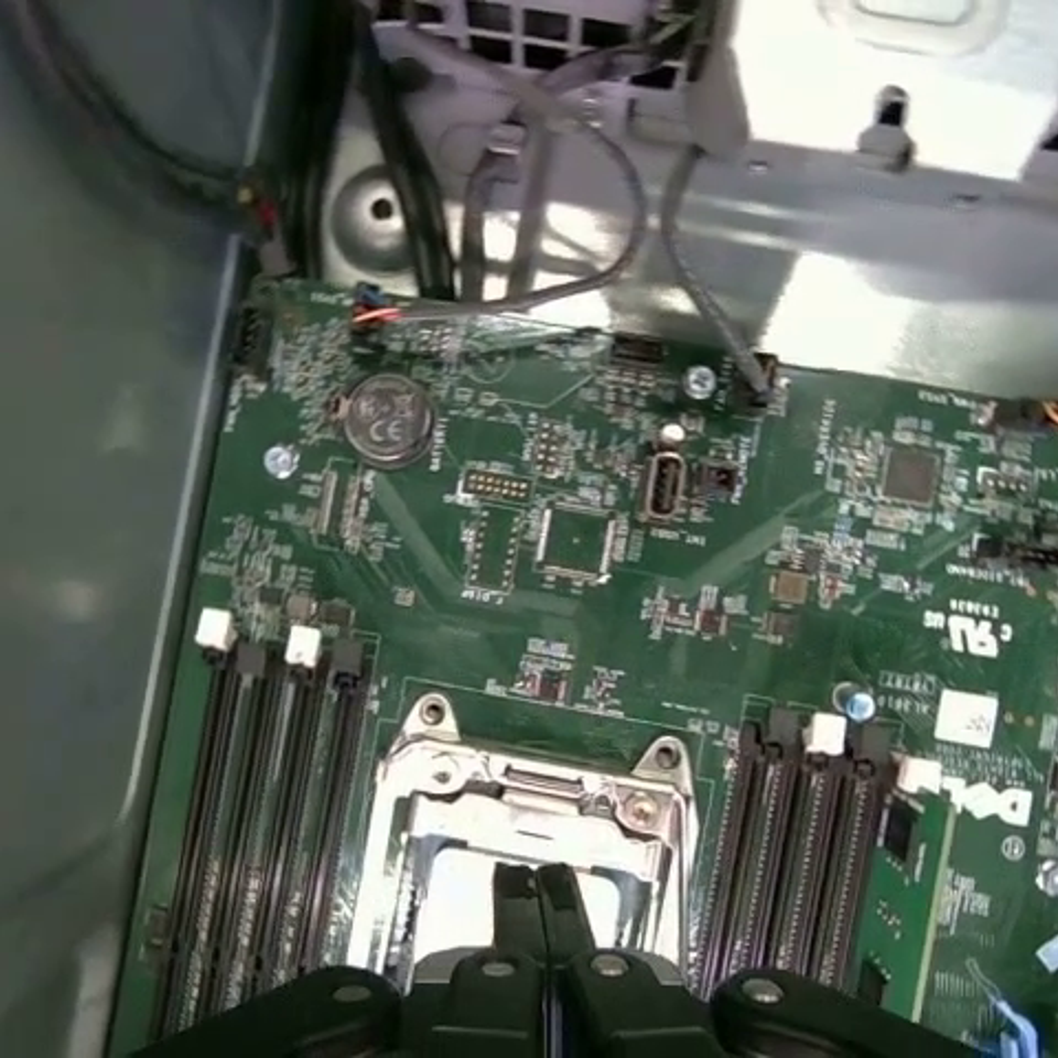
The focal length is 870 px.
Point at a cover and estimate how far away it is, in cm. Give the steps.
Location: (532, 787)
Edges: (369, 829), (686, 879)
Size in pixels = sqrt((686 - 369)**2 + (879 - 829)**2) = 321 px
Physical size ~ 7.5 cm
Distance from the camera = focal length * physical size / size in pixels = 870 * 7.5 / 321 = 20.3 cm
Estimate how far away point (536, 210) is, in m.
0.22
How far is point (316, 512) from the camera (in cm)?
20.9
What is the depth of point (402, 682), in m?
0.21
